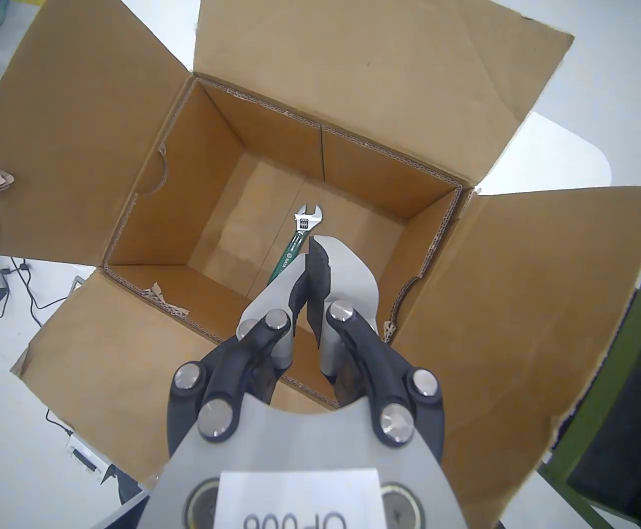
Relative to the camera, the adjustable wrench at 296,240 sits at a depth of 37.6 cm.
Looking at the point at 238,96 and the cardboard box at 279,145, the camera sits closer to the point at 238,96.
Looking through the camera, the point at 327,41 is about 19.7 cm away.
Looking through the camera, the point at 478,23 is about 16.0 cm away.
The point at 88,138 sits 19.1 cm from the camera.
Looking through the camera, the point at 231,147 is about 36.5 cm away.
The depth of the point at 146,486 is 17.0 cm.
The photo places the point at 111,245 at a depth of 24.6 cm.
